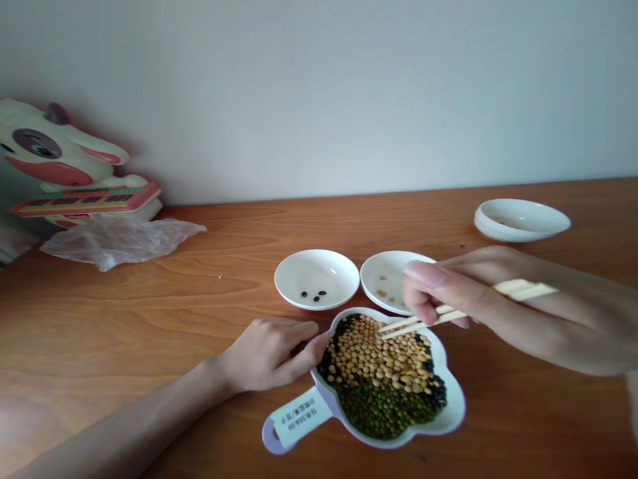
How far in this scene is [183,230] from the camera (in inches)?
16.06

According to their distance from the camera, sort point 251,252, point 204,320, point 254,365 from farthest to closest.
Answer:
point 251,252, point 204,320, point 254,365

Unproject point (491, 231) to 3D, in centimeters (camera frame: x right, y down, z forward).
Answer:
(29.7, -1.9, 39.2)

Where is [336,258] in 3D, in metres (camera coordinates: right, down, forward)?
(0.025, 0.039, 0.319)

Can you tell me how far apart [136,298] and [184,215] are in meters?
0.282

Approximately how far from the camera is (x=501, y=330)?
106mm

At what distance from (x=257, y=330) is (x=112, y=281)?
0.330 m

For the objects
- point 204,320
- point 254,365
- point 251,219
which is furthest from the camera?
point 251,219

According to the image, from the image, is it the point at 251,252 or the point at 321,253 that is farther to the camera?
the point at 251,252

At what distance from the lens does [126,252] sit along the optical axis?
36.7 cm

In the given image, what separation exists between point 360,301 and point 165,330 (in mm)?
282

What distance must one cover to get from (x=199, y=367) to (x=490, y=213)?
56.9 cm

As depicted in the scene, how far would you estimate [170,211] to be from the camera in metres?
0.506

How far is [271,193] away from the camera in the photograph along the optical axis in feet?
3.745

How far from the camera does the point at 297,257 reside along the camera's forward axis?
12.43 inches

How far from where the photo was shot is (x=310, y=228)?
0.443 meters

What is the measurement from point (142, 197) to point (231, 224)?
19.6 centimetres

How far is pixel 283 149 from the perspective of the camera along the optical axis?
1.095 m

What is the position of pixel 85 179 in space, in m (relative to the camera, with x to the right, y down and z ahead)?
(-0.480, -0.163, 0.374)

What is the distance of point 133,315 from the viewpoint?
290 millimetres

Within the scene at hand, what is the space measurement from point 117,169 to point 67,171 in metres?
0.083
